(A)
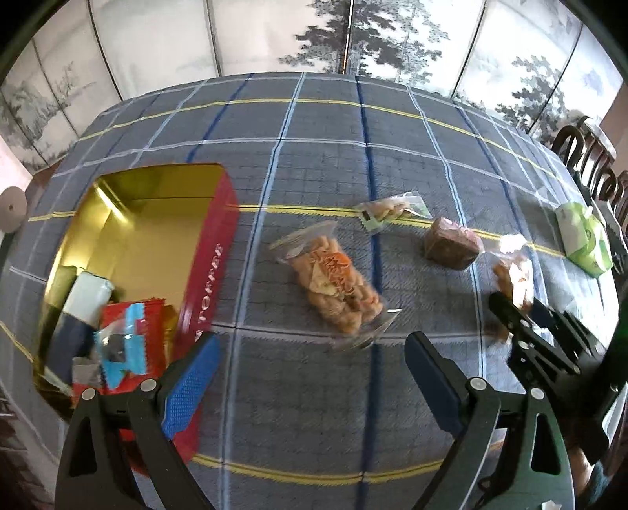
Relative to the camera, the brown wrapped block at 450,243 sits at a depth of 17.5 centimeters.
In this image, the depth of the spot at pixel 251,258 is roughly 19.3 centimeters.
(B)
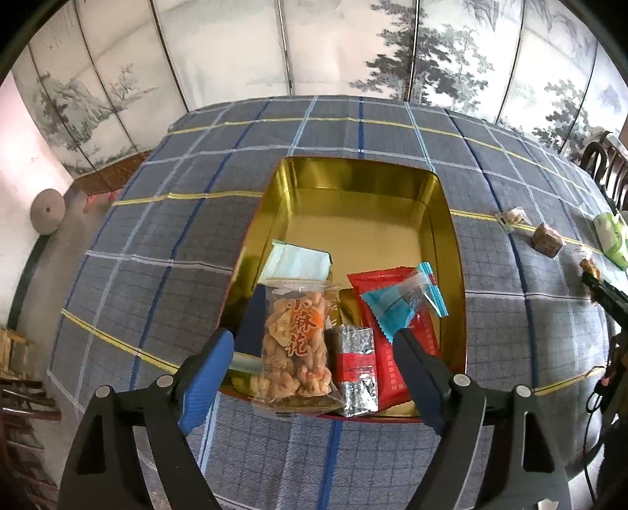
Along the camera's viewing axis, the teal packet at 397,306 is 15.1 centimeters out.
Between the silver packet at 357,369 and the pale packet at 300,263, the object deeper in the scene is the pale packet.
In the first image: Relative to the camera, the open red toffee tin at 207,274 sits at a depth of 15.5 centimeters.
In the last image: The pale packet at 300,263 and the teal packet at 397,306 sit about 9.0 centimeters from each other.
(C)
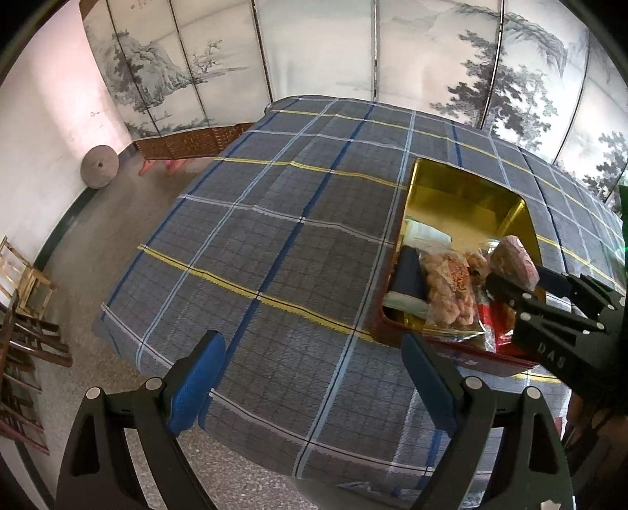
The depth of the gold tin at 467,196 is 28.5 centimeters.
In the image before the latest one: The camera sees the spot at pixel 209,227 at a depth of 26.8 centimeters.
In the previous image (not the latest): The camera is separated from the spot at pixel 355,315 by 18.4 centimeters.
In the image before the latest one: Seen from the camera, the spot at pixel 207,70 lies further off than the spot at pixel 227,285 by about 46.7 centimeters.
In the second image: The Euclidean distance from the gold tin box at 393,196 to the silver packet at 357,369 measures 20.9 centimeters.
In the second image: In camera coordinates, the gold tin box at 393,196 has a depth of 27.0 centimeters.
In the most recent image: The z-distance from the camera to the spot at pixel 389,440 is 15.4 centimeters.
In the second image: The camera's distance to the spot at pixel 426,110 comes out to 41.1 centimeters.
